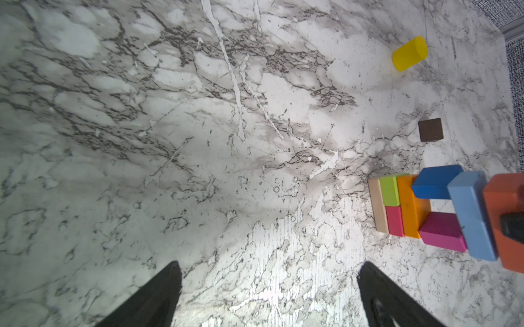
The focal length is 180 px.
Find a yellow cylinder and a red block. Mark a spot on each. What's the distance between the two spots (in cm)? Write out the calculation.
Yellow cylinder: at (412, 52), depth: about 24.3 cm
Red block: at (393, 211), depth: about 19.7 cm
Difference in the image plane: about 19.6 cm
Depth difference = 24.3 - 19.7 = 4.6 cm
Total distance = sqrt(difference in the image plane^2 + depth difference^2) = sqrt(19.6^2 + 4.6^2) = 20.1 cm
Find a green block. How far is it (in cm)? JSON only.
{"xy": [388, 181], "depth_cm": 19.8}
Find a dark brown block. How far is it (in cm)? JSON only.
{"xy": [430, 127], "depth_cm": 27.1}
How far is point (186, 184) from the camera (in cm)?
13.8
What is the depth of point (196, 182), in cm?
14.1
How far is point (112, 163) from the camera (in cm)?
12.1
